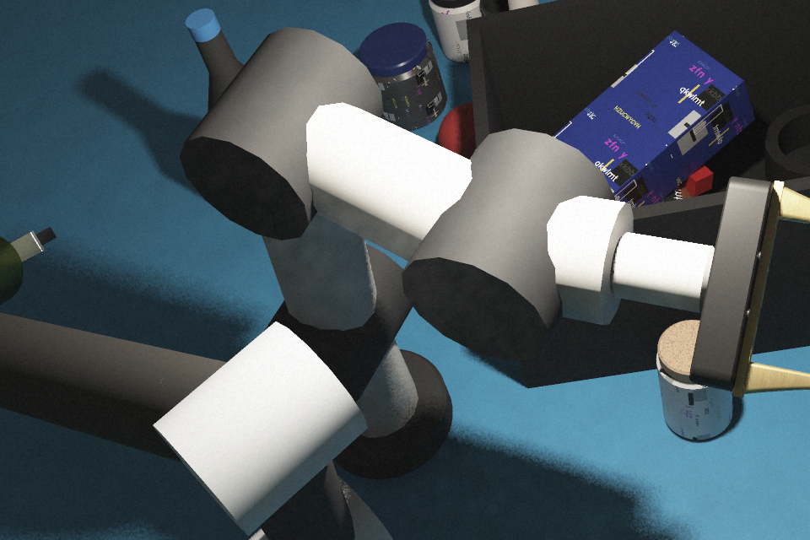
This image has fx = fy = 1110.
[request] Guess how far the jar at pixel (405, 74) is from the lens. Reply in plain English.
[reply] Somewhere near 1291 mm.
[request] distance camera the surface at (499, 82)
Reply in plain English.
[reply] Depth: 1158 mm.
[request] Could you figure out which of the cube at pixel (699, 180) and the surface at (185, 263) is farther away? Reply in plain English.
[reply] The surface at (185, 263) is deeper.
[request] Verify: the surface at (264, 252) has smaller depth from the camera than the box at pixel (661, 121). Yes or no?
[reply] No.
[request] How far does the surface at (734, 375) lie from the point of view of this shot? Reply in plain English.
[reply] Somewhere near 636 mm.
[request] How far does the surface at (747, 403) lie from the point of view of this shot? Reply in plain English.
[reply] 1015 mm from the camera.
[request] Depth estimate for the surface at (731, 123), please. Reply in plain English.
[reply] Somewhere near 1049 mm.
